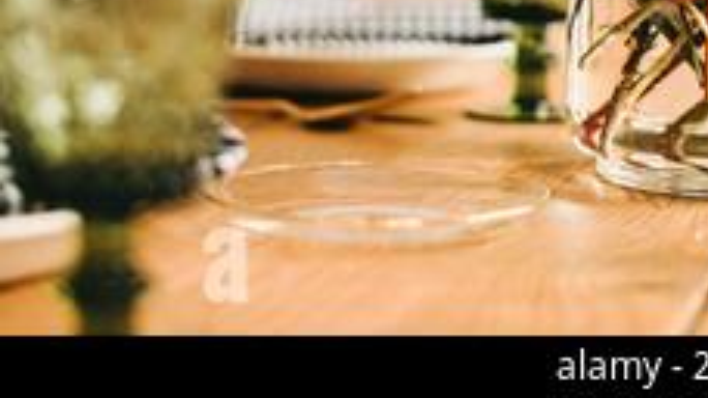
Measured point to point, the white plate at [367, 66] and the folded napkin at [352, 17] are 0.5 ft apart.
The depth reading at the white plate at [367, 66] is 5.1 ft.
